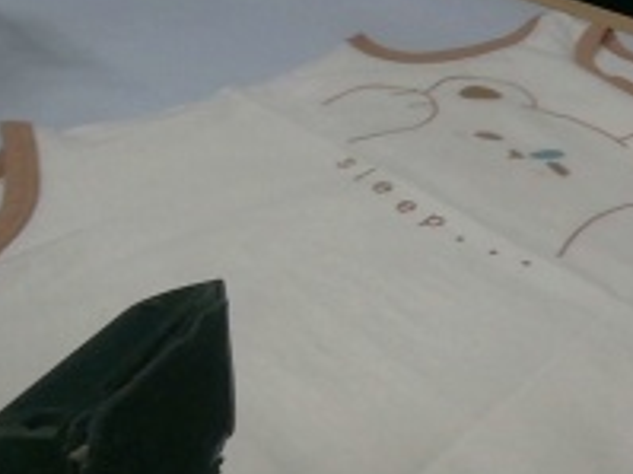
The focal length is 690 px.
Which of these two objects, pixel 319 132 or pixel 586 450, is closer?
pixel 586 450

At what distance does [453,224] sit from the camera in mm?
268

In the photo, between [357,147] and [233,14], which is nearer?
[357,147]

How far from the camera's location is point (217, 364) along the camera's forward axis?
0.286 feet

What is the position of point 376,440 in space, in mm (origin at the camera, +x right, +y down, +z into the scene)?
(16, 55, 184)

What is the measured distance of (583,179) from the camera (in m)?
0.29

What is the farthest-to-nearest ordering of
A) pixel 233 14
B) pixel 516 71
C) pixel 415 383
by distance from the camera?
pixel 233 14
pixel 516 71
pixel 415 383

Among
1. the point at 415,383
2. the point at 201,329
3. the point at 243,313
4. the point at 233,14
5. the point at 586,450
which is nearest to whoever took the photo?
the point at 201,329

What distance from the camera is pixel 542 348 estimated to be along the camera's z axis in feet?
0.68

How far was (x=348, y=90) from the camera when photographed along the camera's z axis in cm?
37.7

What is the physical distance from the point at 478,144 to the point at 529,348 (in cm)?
13.9

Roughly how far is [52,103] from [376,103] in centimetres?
16.0

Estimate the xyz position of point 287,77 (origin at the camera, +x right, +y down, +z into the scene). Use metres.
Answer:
(-0.013, -0.086, 0.394)

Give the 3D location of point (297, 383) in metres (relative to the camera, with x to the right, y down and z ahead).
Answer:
(-0.005, 0.043, 0.204)

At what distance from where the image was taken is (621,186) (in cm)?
28.8

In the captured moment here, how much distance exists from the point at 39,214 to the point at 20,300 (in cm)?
5.3

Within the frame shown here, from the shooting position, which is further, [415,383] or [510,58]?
[510,58]

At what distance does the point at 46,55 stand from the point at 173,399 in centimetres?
39.1

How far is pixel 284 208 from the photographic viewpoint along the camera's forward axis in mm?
283

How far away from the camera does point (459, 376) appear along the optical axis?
0.20 m

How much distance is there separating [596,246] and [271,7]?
1.064 ft

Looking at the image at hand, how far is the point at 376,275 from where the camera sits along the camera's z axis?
24.3 cm
